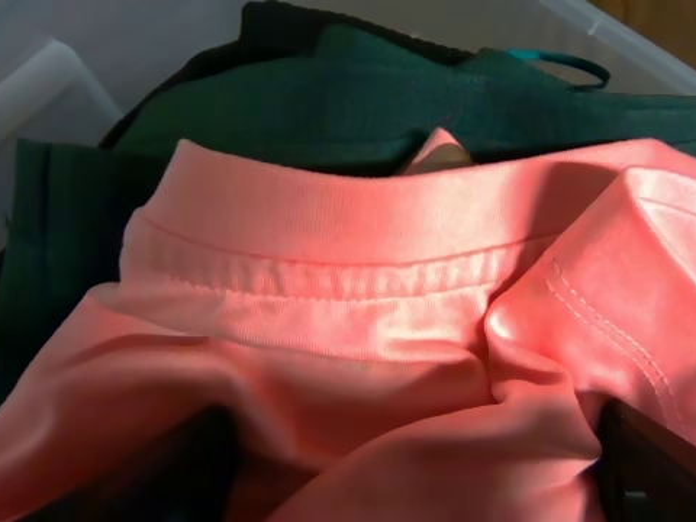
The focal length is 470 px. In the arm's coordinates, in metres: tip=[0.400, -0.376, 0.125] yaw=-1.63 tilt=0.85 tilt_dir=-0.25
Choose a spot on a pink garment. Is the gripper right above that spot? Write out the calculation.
Pink garment: at (415, 318)
Where the gripper would land: (399, 428)
Error right in the image ≈ -0.001 m
Error up in the image ≈ 0.018 m
Image right, in the arm's axes = (cos(yaw), sin(yaw)) = (cos(-1.63), sin(-1.63)) = (-0.059, -0.998)
Image up, in the arm's axes = (-sin(yaw), cos(yaw)) = (0.998, -0.059)
Move = error right × image right + error up × image up = -0.001 × (-0.059, -0.998) + 0.018 × (0.998, -0.059) = (0.018, 0.000) m
Target = tip + move = (0.400, -0.376) + (0.018, 0.000) = (0.418, -0.376) m
Length of the move = √(0.018² + 0.000²) = 0.018 m
Lined up (within 0.02 m)? 0.018 < 0.02, so yes
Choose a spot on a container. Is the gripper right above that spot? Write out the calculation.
Container: at (50, 64)
Where the gripper would land: (399, 428)
Error right in the image ≈ -0.164 m
Error up in the image ≈ 0.182 m
Image right, in the arm's axes = (cos(yaw), sin(yaw)) = (cos(-1.63), sin(-1.63)) = (-0.059, -0.998)
Image up, in the arm's axes = (-sin(yaw), cos(yaw)) = (0.998, -0.059)
Move = error right × image right + error up × image up = -0.164 × (-0.059, -0.998) + 0.182 × (0.998, -0.059) = (0.191, 0.153) m
Target = tip + move = (0.400, -0.376) + (0.191, 0.153) = (0.591, -0.223) m
Length of the move = √(0.191² + 0.153²) = 0.245 m
Lined up (within 0.02 m)? 0.245 ≥ 0.02, so no
